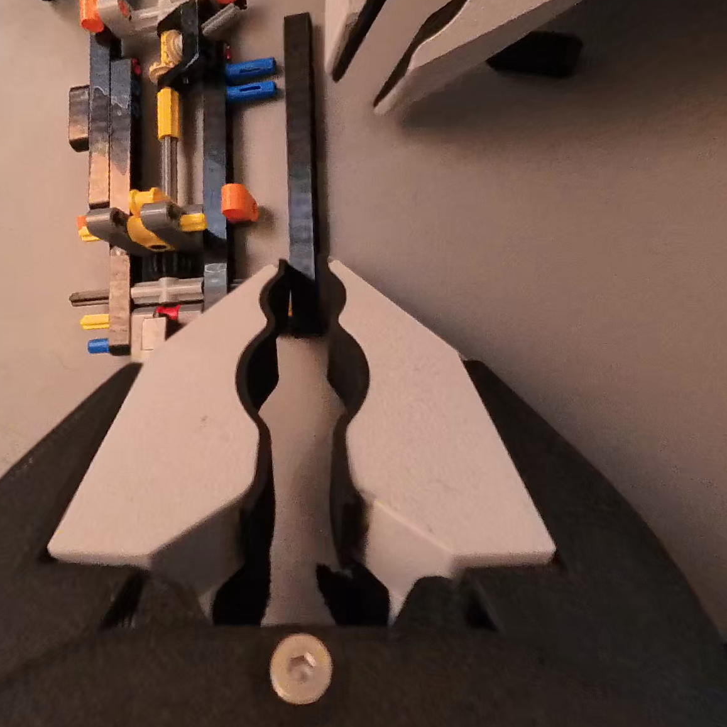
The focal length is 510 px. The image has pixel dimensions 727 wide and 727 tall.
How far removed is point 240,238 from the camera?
15.8cm

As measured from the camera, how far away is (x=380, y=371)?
0.309 feet

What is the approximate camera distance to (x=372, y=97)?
0.497 feet

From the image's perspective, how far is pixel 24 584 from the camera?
58 mm

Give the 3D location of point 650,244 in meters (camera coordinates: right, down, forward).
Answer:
(0.072, -0.032, 0.138)

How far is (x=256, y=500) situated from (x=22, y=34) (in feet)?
0.728

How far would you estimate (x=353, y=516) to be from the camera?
0.073 meters

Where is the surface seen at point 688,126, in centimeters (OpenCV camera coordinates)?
(8.3, -6.2, 13.6)

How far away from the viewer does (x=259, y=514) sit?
0.073 metres

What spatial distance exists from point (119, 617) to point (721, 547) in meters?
0.134

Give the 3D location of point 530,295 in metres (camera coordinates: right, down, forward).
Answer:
(0.044, -0.020, 0.143)

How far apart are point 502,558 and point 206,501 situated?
0.127ft

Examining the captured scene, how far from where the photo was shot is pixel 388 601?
0.484 feet

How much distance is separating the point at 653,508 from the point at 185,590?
11.9 cm

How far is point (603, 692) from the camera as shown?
0.054 m

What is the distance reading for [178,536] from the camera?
65 mm

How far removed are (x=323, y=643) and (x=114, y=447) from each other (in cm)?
4.3
